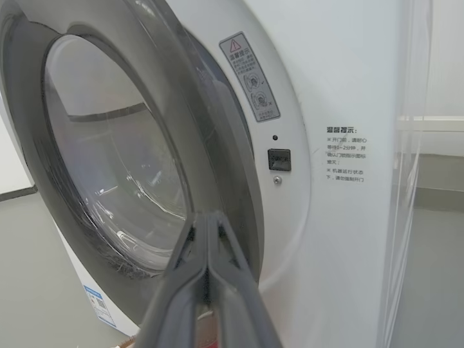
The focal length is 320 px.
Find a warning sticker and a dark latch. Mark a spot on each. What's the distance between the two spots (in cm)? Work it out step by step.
Warning sticker: at (251, 77), depth ≈ 29.5 cm
Dark latch: at (279, 161), depth ≈ 31.7 cm
Difference across the image ≈ 8.2 cm
Depth difference = 31.7 - 29.5 = 2.2 cm
Distance = sqrt(difference across the image^2 + depth difference^2) = sqrt(8.2^2 + 2.2^2) = 8.5 cm
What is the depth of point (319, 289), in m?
0.334
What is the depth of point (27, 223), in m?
1.553
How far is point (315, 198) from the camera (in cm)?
29.0
